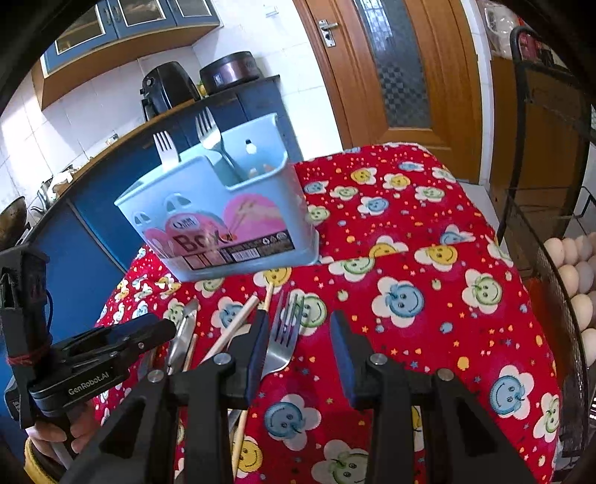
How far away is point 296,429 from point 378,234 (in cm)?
19.1

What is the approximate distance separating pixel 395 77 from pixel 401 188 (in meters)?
1.083

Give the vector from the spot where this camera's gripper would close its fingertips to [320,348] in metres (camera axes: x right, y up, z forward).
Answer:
(0.015, -0.028, 0.027)

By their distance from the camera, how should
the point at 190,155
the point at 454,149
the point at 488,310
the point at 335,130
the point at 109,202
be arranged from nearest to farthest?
the point at 488,310, the point at 190,155, the point at 109,202, the point at 454,149, the point at 335,130

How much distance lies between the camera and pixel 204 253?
0.218m

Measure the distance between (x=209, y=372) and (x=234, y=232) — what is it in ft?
0.477

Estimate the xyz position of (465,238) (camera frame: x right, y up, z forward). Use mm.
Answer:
(160, 20, 177)

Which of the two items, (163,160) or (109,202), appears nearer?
(163,160)

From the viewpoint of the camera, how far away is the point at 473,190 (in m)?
1.006

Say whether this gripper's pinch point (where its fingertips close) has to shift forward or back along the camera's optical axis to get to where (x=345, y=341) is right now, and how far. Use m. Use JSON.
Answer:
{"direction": "back", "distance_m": 0.037}

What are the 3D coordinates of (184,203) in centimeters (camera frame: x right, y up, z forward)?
(-9.7, 4.7, 17.4)

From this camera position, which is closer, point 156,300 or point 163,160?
point 163,160

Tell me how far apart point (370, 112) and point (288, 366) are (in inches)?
52.26

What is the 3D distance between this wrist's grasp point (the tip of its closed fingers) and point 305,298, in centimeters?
5.6

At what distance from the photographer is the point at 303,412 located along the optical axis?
0.126 m

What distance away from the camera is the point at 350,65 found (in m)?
0.861

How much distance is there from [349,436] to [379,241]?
17.4cm

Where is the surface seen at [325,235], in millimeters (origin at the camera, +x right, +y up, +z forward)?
(30, 27, 255)

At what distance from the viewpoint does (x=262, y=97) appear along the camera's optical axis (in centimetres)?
99.0

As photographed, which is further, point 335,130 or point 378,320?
point 335,130

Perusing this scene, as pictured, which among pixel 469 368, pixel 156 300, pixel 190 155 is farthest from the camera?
pixel 156 300

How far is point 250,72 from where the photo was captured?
884 mm

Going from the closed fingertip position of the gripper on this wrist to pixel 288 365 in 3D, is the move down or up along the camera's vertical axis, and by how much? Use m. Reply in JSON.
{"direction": "down", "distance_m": 0.042}

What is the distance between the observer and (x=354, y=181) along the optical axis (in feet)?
1.016

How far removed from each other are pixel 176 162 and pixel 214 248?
0.346 feet

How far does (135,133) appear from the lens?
0.485 m

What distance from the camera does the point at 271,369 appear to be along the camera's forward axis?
15.5 centimetres
